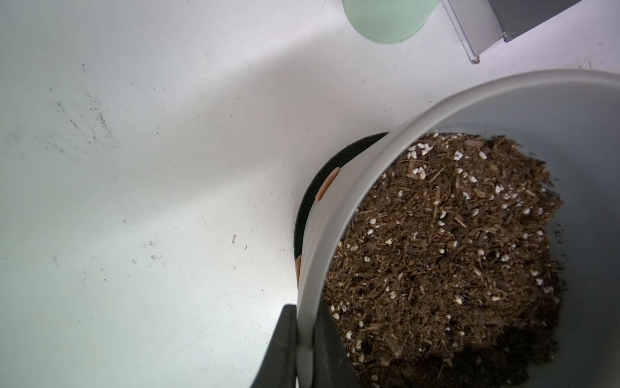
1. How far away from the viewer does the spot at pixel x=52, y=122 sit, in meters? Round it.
0.24 meters.
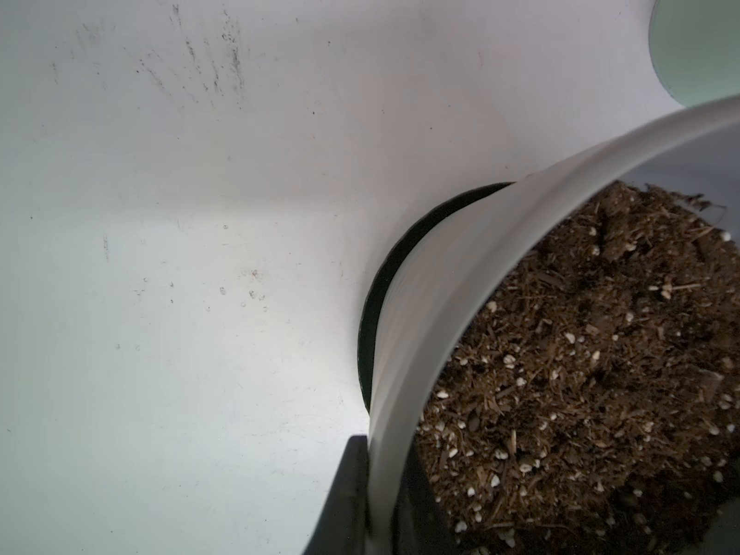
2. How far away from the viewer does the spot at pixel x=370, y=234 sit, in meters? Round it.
0.23 meters.
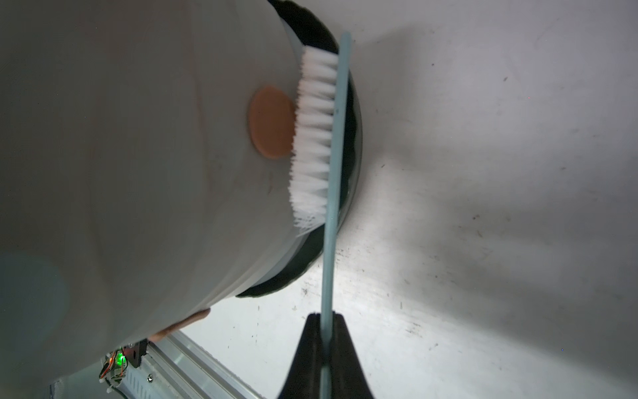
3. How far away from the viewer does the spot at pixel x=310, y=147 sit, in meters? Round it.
0.09 meters.
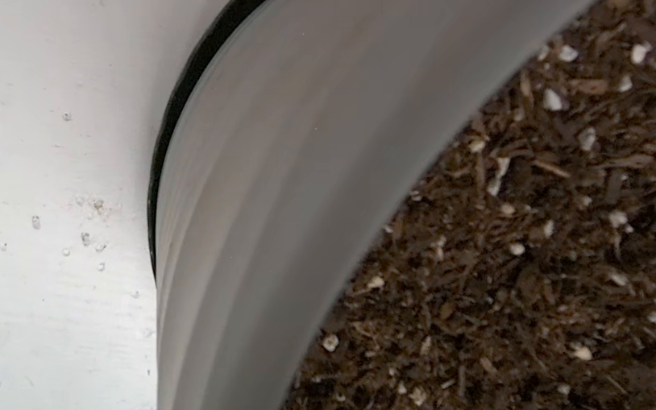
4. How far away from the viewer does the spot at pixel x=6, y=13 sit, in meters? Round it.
0.18 meters.
